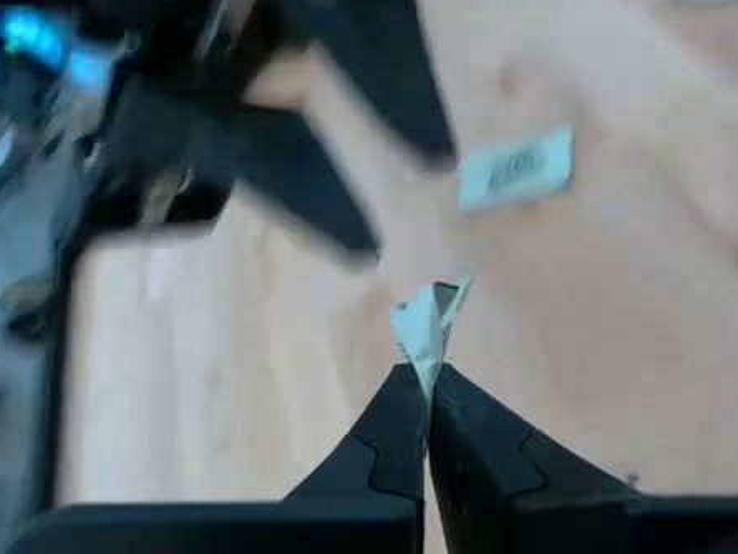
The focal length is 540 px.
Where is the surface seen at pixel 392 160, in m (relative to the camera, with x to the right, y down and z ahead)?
(0.015, -0.074, 0.342)

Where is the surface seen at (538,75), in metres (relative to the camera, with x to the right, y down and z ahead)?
(0.092, -0.110, 0.295)

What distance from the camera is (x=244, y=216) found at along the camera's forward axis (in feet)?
1.38

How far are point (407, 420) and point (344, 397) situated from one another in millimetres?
220

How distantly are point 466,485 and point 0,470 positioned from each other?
3104 millimetres

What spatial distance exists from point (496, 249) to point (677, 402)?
10.7 centimetres

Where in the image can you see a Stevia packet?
[432,322]

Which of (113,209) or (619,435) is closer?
(113,209)

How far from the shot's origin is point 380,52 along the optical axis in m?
0.11

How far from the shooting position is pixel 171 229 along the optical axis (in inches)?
7.95

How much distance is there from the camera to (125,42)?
151mm

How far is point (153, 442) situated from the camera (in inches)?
15.09

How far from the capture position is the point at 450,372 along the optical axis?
10.3cm

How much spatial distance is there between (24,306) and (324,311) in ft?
1.31

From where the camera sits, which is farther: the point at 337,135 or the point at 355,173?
the point at 337,135

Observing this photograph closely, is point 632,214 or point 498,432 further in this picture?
point 632,214

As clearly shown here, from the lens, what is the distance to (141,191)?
184 millimetres

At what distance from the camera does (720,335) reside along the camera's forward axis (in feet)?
0.65
